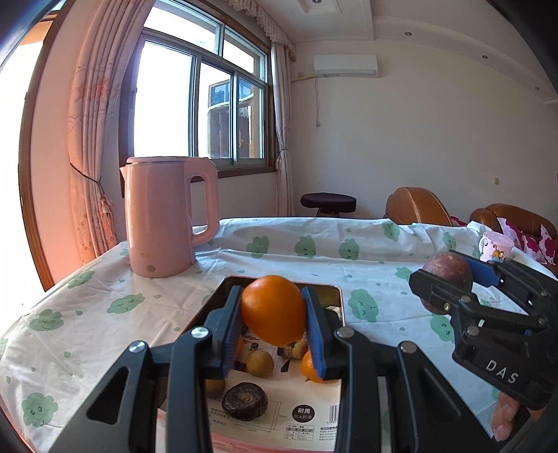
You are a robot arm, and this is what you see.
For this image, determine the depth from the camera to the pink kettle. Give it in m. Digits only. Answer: 0.337
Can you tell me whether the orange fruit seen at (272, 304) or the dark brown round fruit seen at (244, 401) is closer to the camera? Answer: orange fruit
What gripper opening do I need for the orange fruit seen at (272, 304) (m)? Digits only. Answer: 0.032
